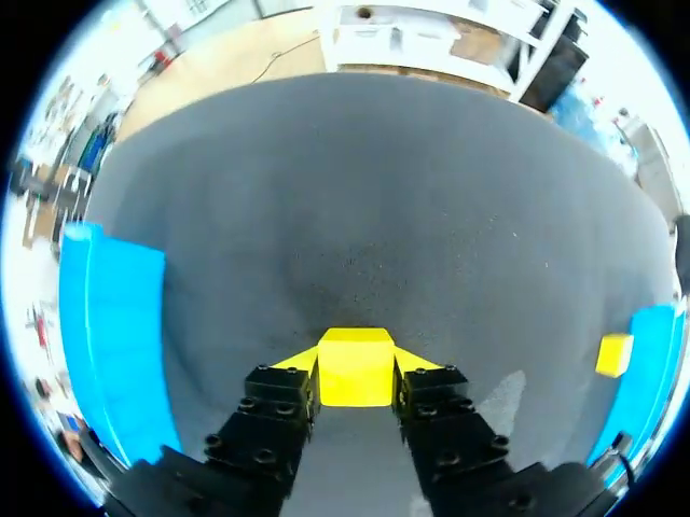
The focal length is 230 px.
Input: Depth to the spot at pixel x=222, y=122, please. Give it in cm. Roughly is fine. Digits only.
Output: 14
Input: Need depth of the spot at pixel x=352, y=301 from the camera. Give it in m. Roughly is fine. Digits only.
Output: 0.12
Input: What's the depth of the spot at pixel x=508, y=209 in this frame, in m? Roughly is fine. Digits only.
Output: 0.12
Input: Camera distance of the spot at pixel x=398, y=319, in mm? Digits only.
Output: 117
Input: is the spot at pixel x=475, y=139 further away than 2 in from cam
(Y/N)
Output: Y
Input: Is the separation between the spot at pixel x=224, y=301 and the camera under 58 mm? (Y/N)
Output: N
